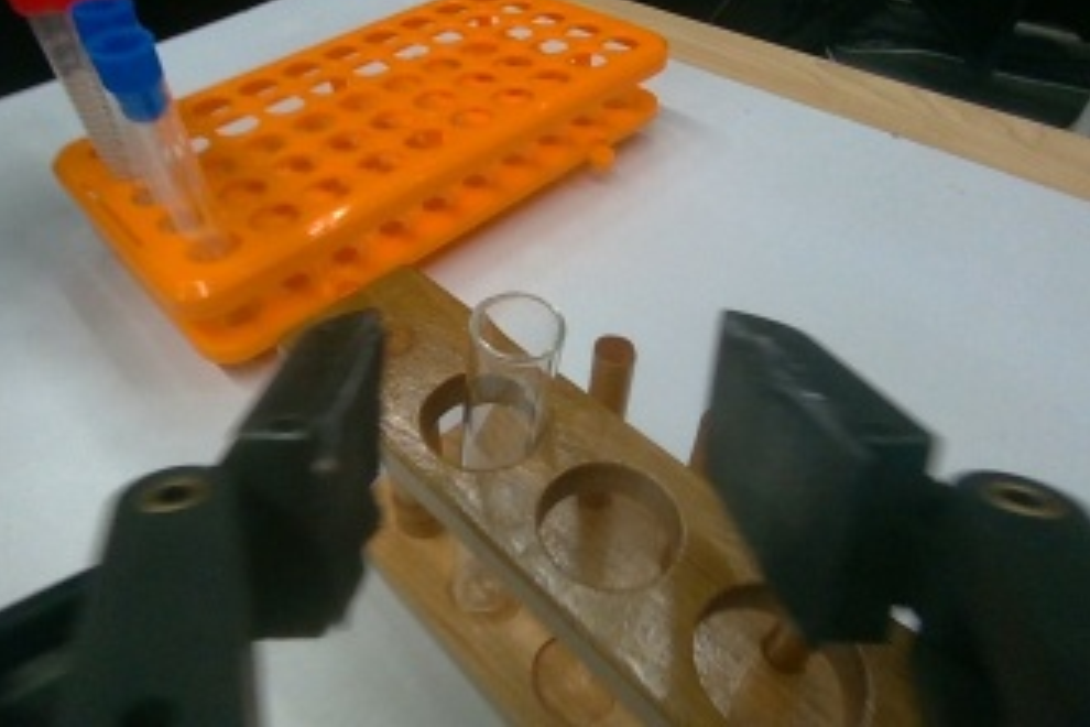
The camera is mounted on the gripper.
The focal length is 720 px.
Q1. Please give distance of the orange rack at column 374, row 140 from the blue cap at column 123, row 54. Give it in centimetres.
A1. 10.9

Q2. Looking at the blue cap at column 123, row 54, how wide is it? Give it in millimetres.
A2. 14

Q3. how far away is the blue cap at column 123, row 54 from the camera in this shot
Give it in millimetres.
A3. 176

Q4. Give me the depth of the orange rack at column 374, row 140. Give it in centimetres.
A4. 27.4

